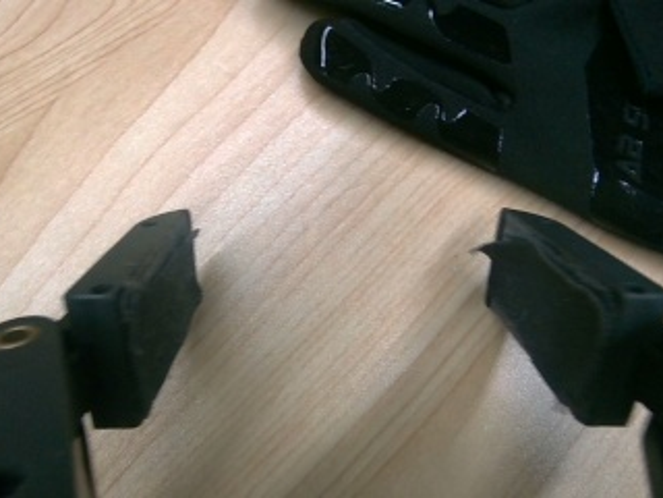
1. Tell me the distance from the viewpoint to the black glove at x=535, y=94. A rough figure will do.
around 11 centimeters
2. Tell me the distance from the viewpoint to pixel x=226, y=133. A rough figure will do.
around 12 centimeters
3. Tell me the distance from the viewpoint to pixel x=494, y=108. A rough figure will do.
around 11 centimeters
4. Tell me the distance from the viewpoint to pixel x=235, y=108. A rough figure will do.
around 12 centimeters
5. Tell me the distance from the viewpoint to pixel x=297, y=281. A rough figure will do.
around 11 centimeters
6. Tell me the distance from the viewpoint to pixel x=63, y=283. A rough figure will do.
around 10 centimeters
